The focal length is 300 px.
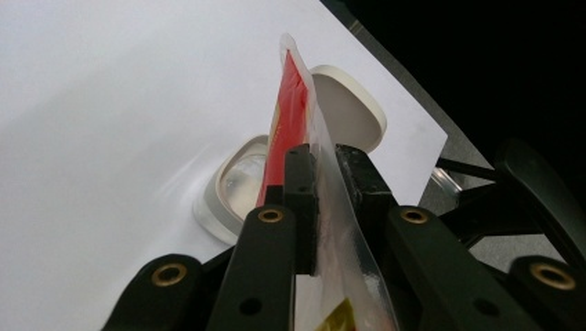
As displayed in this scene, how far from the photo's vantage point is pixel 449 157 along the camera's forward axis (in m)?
1.372

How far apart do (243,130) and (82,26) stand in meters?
0.191

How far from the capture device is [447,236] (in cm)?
6.6

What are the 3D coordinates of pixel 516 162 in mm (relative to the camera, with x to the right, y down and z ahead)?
(314, -4, 414)

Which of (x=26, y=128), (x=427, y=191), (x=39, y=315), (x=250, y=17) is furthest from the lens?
(x=427, y=191)

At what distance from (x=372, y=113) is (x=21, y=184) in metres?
0.283

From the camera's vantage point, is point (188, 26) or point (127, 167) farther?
point (188, 26)

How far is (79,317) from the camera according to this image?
23.5 cm

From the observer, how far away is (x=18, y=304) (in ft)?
0.732

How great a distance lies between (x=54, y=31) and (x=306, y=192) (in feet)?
1.114

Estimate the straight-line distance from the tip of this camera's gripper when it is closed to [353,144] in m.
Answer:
0.117

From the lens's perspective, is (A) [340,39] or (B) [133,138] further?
(A) [340,39]

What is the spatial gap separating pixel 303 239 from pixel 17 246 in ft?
0.875

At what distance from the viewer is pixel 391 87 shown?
47.3 cm

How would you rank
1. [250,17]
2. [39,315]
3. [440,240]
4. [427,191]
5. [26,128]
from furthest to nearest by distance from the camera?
[427,191] > [250,17] > [26,128] > [39,315] > [440,240]

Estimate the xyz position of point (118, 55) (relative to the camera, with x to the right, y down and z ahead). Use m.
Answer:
(-0.179, -0.113, 0.307)

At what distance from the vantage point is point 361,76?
0.452 m

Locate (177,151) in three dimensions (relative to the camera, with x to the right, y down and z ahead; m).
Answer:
(-0.117, -0.014, 0.307)

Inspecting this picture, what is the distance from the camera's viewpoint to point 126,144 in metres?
0.287

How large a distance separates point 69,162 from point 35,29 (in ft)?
0.442

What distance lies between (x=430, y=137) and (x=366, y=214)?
452 millimetres

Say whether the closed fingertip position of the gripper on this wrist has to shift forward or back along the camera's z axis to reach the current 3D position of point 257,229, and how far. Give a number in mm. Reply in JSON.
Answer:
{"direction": "back", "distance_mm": 43}

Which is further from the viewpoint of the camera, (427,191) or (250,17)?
(427,191)

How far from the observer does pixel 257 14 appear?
1.316ft

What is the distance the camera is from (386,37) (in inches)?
44.76

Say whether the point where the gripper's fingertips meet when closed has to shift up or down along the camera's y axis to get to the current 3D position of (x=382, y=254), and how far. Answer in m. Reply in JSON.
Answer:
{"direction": "down", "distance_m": 0.018}

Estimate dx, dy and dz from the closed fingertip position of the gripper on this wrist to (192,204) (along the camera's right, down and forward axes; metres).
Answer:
(-0.109, 0.033, 0.184)
